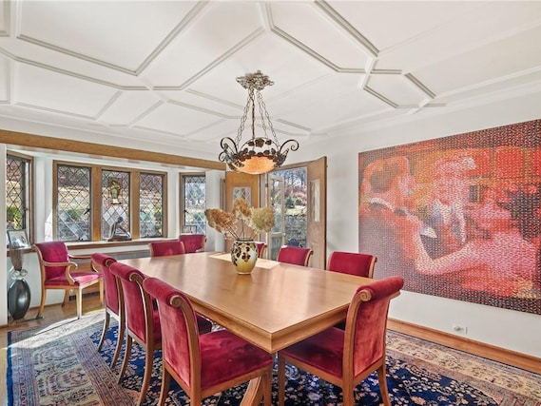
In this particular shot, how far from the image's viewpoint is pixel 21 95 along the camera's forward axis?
8.76 feet

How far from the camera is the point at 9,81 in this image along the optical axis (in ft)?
7.81

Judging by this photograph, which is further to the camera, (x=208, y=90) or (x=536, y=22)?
(x=208, y=90)

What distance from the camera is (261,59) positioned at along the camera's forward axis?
2.10m

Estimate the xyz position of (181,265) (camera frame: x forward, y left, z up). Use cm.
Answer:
(289, 89, -62)

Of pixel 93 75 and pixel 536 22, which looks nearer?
pixel 536 22

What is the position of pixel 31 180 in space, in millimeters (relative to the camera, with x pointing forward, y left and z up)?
(4202, 3517, 336)

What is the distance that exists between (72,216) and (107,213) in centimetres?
54

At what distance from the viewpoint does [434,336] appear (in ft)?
10.4

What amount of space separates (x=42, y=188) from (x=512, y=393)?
5.85 m

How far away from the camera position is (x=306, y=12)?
1.61 meters

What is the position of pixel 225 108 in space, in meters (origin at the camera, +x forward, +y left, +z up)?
(3.17, 0.49, 1.01)

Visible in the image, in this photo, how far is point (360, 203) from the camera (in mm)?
3856

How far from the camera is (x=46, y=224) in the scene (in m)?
4.34

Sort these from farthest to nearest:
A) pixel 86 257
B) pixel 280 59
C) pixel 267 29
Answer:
pixel 86 257 > pixel 280 59 > pixel 267 29

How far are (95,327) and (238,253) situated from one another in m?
2.16

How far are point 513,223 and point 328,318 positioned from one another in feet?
7.24

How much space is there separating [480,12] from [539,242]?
202 cm

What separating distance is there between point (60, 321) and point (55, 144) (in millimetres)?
2158

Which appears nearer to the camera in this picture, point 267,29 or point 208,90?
point 267,29

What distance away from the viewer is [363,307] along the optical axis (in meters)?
1.63

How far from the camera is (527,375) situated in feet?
8.06

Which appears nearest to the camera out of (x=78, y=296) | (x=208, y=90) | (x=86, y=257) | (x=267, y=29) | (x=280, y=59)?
(x=267, y=29)
